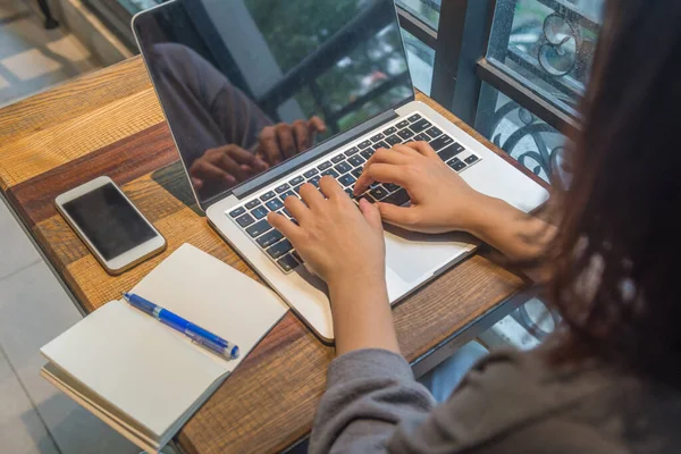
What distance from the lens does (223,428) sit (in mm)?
607

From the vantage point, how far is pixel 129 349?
0.65 m

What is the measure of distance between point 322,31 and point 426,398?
0.49 meters

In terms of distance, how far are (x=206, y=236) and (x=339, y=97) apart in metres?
0.27

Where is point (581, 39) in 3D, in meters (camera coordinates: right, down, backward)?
(0.41, -0.32, -1.02)

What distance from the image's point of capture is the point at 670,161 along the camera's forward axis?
0.39 meters

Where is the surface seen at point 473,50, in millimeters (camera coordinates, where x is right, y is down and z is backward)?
(252, -333, -1141)

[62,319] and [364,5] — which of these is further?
[62,319]

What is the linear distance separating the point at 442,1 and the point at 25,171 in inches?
29.6

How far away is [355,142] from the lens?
34.1 inches

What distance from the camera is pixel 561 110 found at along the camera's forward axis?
3.44ft

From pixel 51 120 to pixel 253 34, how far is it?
14.9 inches

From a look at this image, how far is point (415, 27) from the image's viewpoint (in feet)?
4.06

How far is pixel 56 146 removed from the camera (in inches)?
34.9

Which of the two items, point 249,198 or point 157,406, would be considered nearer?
point 157,406

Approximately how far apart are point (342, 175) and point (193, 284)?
0.81ft

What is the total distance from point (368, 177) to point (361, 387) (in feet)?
0.96

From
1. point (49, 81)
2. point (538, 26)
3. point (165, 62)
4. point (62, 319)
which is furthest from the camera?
point (49, 81)

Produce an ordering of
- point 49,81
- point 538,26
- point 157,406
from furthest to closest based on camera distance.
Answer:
point 49,81 → point 538,26 → point 157,406

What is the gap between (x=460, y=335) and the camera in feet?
2.29

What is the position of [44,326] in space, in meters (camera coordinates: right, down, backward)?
(-0.73, 0.24, -1.48)

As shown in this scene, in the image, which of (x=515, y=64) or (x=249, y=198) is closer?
(x=249, y=198)

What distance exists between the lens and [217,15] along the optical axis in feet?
2.41
